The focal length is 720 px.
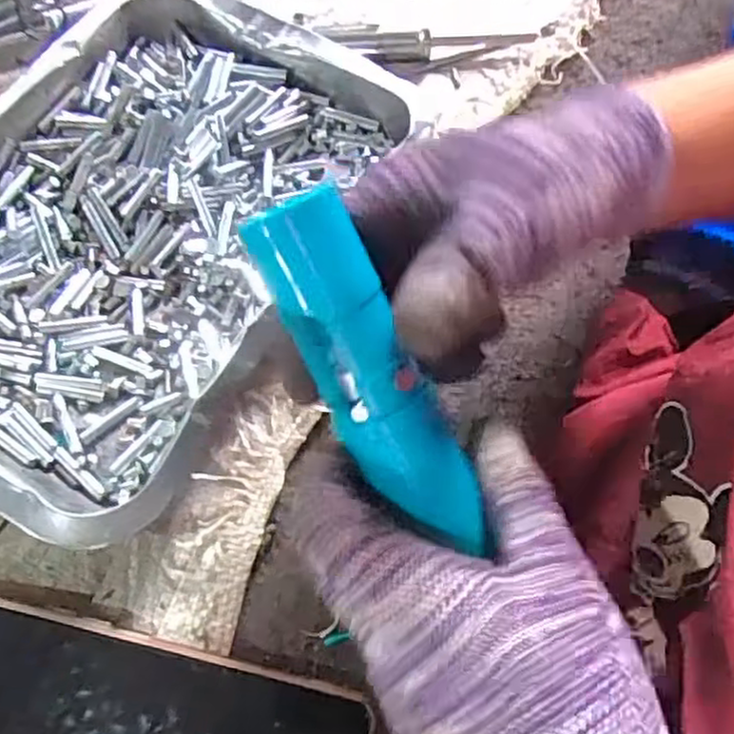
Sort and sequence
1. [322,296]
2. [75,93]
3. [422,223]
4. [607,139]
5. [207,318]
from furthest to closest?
[75,93], [207,318], [607,139], [422,223], [322,296]

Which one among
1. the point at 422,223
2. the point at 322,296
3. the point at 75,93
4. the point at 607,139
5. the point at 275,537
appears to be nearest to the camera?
the point at 322,296

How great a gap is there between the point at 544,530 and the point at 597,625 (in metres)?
0.028

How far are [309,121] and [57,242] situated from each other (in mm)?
132

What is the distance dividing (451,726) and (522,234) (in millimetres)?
131

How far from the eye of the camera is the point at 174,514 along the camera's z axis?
27.9 cm

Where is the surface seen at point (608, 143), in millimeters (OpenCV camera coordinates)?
(77, -71, 229)

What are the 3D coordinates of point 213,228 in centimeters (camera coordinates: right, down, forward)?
(-7.0, -6.3, 32.9)

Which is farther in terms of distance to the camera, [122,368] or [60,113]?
[60,113]

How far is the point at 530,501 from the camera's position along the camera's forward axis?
0.681ft

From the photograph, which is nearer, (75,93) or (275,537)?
(275,537)

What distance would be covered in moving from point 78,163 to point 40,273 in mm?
56

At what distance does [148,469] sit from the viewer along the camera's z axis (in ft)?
0.922

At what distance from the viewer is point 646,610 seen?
0.263 meters

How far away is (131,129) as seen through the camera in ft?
1.119

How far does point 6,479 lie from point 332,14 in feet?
0.990

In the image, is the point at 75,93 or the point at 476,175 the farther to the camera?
the point at 75,93

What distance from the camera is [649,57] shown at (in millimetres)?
395

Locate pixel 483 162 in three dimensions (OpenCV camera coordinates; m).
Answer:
(0.033, -0.058, 0.206)

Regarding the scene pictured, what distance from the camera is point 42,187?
32.9cm

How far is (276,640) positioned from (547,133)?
198 millimetres

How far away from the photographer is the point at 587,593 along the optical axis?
19.3 centimetres

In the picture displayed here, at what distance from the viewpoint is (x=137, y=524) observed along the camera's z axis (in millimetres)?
252
